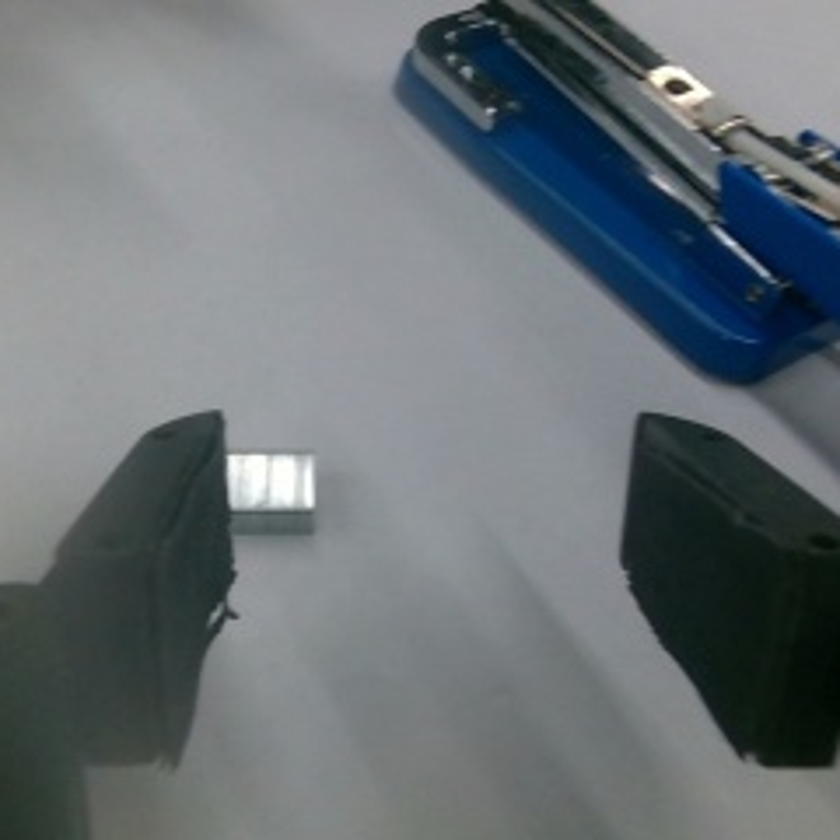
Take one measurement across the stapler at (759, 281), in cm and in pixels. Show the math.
Physical size ≈ 5.0 cm
Edges: (708, 369), (837, 148)
Apparent size = √((837 − 708)² + (369 − 148)²) = 256 px
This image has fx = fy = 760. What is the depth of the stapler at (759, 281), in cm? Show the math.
Depth = focal length × physical size ÷ apparent size = 760 × 5.0 ÷ 256 = 14.8 cm
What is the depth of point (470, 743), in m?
0.116
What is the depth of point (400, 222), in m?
0.185
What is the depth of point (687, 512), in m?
0.079
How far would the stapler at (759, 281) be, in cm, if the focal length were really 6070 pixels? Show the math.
Depth = focal length × physical size ÷ apparent size = 6070 × 5.0 ÷ 256 = 118.6 cm
